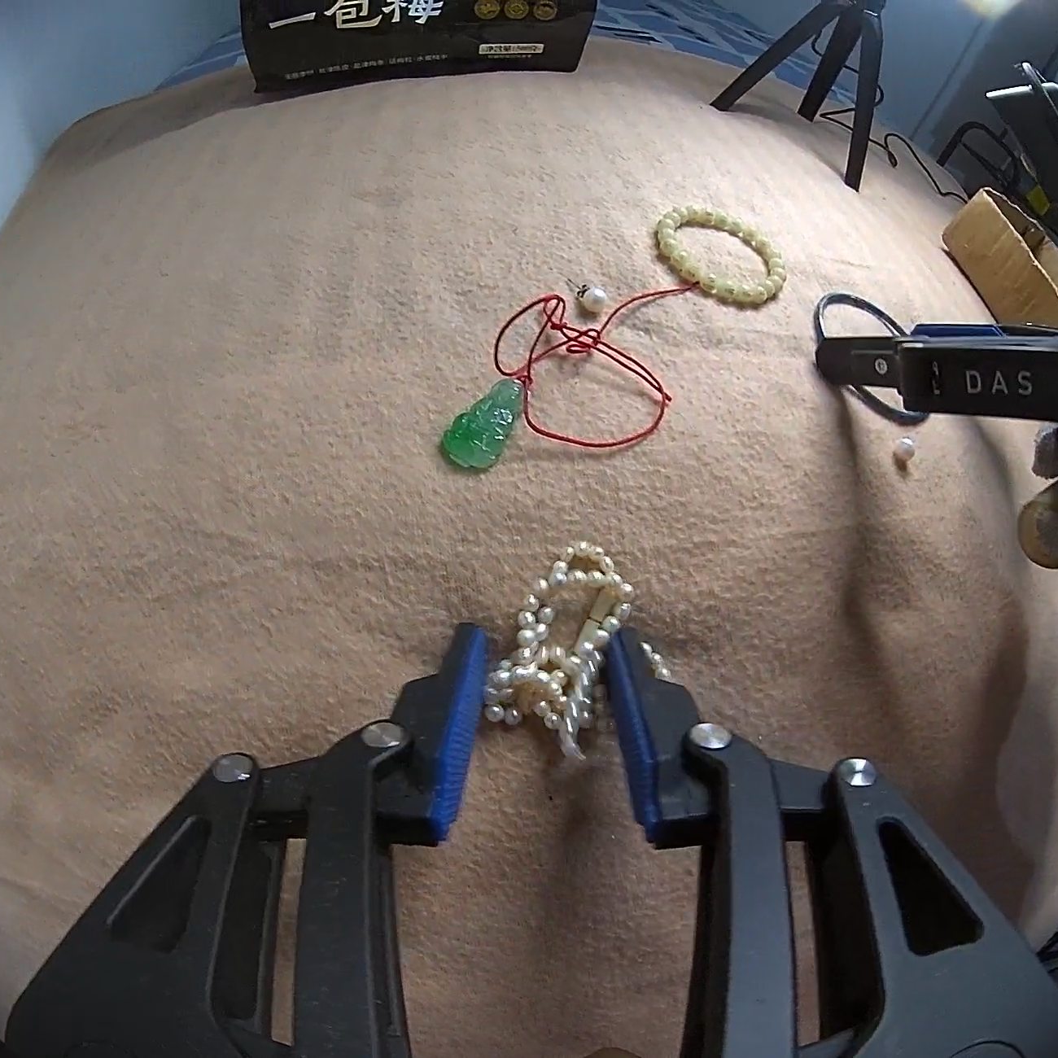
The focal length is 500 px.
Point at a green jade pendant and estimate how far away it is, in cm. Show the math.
Location: (482, 428)
Edges: (461, 412), (510, 436)
Size in the image = √((510 − 461)² + (436 − 412)²) = 55 px
Physical size ≈ 1.5 cm
Depth = focal length × physical size / size in the image = 500 × 1.5 / 55 = 13.6 cm
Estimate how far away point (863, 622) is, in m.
0.130
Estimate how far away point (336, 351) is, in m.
0.141
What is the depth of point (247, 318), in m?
0.143
